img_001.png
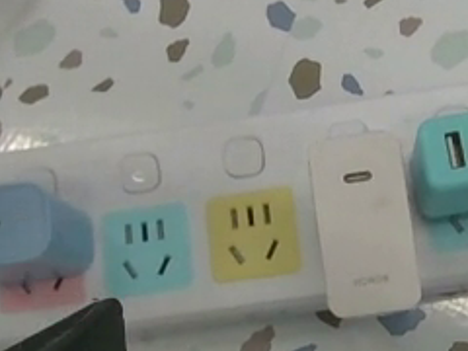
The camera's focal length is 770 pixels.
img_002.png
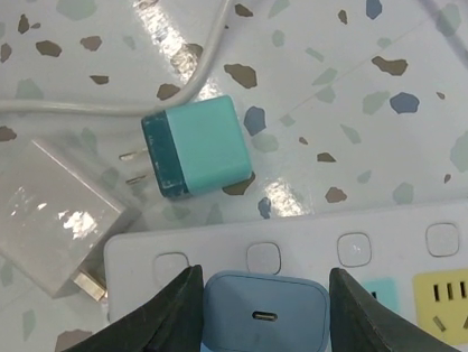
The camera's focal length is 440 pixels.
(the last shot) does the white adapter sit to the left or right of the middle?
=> left
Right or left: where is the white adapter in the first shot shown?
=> right
